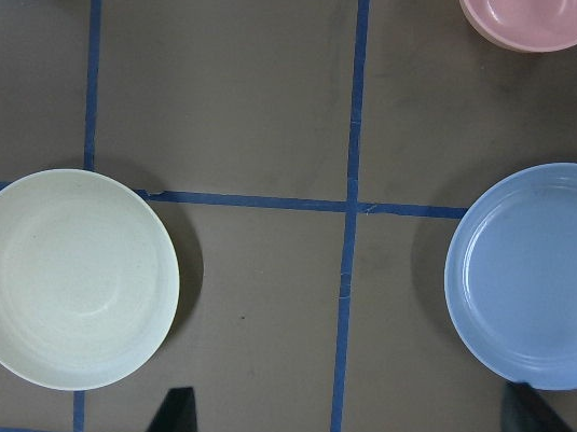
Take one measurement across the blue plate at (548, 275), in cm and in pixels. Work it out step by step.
Actual span ≈ 20.1 cm
Edge pixels: (547, 164), (547, 389)
Span in the image = 389 − 164 = 225 px
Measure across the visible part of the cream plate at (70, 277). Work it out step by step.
Actual span ≈ 20.1 cm
Edge pixels: (70, 169), (70, 390)
Span in the image = 390 − 169 = 221 px
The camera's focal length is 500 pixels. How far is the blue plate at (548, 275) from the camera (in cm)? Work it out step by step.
Distance = focal length × actual span / span in the image = 500 × 20.1 / 225 = 44.7 cm
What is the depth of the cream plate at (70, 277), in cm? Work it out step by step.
Distance = focal length × actual span / span in the image = 500 × 20.1 / 221 = 45.5 cm
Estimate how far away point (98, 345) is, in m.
0.471
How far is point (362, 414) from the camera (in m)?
0.474
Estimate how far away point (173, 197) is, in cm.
46.8
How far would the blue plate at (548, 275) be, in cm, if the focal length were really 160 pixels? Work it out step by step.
Distance = focal length × actual span / span in the image = 160 × 20.1 / 225 = 14.3 cm
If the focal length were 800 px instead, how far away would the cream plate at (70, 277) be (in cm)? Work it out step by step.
Distance = focal length × actual span / span in the image = 800 × 20.1 / 221 = 72.8 cm
